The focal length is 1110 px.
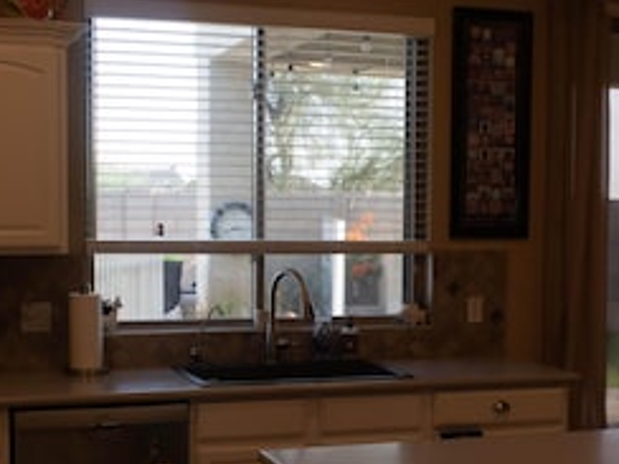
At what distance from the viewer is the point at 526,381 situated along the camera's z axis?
4228 millimetres

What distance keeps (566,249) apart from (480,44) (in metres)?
0.95

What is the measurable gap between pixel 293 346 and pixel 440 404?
0.71m

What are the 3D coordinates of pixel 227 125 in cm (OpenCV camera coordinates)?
(-33, -42, 448)

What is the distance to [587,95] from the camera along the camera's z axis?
4796mm

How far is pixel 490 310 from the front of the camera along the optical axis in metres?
4.82

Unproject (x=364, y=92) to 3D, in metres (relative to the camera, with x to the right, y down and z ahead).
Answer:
(0.23, -0.58, 4.67)

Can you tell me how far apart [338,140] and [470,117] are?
23.2 inches

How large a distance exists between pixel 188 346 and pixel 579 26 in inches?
84.7

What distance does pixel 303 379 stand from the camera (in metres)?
4.29

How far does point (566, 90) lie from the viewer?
4821mm

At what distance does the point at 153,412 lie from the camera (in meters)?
3.76

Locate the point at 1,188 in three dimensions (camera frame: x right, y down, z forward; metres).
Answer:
(-1.07, -0.15, 3.89)

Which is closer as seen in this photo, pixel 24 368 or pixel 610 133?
pixel 24 368

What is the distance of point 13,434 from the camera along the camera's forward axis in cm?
362

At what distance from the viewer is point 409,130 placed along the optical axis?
4.75 m

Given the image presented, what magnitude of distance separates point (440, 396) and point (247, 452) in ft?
2.49

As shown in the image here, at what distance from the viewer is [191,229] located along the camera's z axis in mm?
4426

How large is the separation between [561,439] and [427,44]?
2.29m
